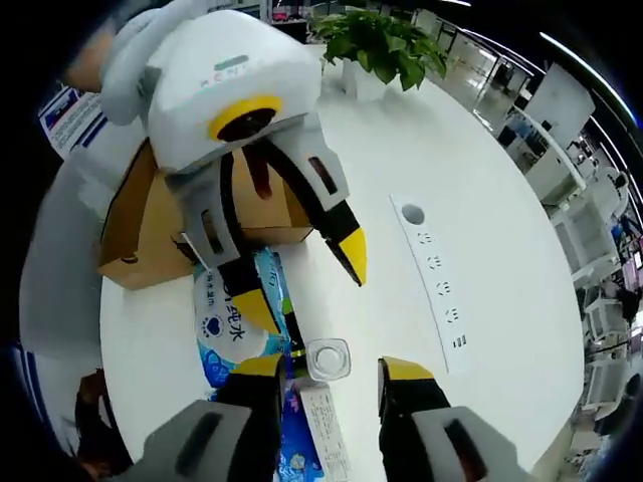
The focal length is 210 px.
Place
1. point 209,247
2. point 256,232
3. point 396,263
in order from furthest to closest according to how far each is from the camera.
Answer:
point 396,263 > point 256,232 > point 209,247

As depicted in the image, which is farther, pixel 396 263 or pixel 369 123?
pixel 369 123

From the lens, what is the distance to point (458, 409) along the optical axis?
0.05 metres

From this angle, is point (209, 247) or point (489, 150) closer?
point (209, 247)

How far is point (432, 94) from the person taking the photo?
61.1 cm

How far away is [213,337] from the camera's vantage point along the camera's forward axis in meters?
0.17

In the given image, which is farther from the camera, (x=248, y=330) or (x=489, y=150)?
(x=489, y=150)

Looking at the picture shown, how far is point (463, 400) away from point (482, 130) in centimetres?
87.7

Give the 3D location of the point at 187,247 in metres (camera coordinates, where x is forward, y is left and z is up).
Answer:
(0.190, 0.154, 0.012)

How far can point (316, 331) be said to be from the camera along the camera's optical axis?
0.24m

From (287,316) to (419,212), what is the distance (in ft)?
0.86

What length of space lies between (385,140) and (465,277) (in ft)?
1.07

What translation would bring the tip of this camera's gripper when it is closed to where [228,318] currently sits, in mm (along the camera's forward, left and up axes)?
(47, 106, 0)

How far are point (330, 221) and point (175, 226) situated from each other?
29.4 centimetres

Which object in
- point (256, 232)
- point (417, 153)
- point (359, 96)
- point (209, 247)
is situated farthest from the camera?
point (359, 96)

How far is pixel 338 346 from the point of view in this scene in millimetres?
129

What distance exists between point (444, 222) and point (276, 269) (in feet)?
0.94

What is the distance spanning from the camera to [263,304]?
0.13m

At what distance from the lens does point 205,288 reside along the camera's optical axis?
184 millimetres

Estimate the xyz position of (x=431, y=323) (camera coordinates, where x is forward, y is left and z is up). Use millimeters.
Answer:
(259, -138, -89)

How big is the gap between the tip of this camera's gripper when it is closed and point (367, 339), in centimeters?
12.9

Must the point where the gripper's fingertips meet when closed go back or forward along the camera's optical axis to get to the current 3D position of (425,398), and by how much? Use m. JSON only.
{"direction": "back", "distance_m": 0.067}

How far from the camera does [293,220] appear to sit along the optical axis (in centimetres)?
27.8

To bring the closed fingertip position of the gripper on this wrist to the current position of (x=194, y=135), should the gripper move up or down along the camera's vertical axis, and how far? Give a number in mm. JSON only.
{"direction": "up", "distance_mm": 91}

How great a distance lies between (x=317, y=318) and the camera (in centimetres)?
25.0

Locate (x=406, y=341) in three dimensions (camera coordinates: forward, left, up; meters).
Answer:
(0.247, -0.097, -0.107)

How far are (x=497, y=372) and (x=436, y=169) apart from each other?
41.3 centimetres
